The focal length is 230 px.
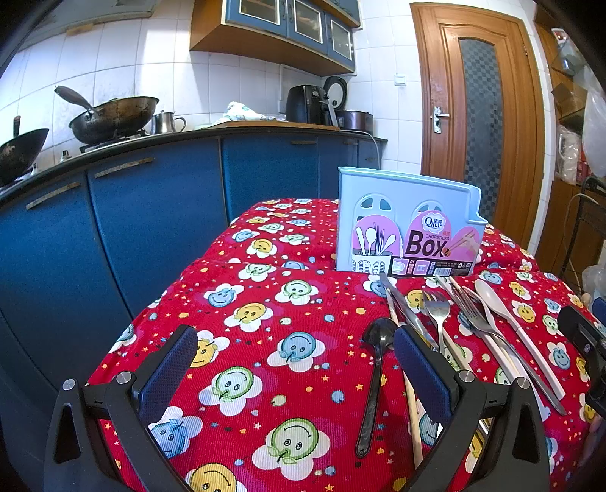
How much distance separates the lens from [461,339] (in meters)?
0.151

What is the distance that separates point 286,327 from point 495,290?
0.243 m

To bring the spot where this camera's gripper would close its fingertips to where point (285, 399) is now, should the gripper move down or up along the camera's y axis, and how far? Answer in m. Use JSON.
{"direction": "down", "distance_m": 0.051}

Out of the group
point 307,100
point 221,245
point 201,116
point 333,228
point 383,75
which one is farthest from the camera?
point 383,75

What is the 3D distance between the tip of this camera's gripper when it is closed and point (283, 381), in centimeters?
4.6

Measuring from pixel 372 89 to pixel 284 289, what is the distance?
169.8 centimetres

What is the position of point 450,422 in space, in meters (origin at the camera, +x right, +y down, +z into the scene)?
(0.043, 0.046, 0.043)

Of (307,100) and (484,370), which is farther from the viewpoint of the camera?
(307,100)

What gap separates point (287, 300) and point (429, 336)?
131 mm

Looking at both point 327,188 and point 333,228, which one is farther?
point 327,188

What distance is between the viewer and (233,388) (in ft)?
0.433

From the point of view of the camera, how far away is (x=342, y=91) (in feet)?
4.403

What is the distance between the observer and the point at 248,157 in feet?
2.214

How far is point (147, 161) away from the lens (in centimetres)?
43.6

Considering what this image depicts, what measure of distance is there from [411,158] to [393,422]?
5.288 feet

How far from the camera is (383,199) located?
0.217 meters

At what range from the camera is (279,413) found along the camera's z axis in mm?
117

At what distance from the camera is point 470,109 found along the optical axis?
2.962 feet

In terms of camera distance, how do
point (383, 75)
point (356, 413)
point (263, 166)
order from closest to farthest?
point (356, 413) < point (263, 166) < point (383, 75)

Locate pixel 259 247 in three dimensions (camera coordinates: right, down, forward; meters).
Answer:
(-0.052, -0.016, 0.315)

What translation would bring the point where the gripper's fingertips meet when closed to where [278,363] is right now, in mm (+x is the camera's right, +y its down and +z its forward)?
(-13, 38, 21)

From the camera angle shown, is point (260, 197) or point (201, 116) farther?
point (201, 116)

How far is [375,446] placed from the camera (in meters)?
0.093

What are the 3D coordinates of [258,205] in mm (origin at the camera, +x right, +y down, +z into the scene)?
(-88, -121, 511)

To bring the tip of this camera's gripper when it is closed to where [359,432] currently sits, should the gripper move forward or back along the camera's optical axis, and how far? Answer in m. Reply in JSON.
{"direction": "back", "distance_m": 0.028}

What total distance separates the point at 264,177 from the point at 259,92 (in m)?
0.808

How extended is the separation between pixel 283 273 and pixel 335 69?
5.499 ft
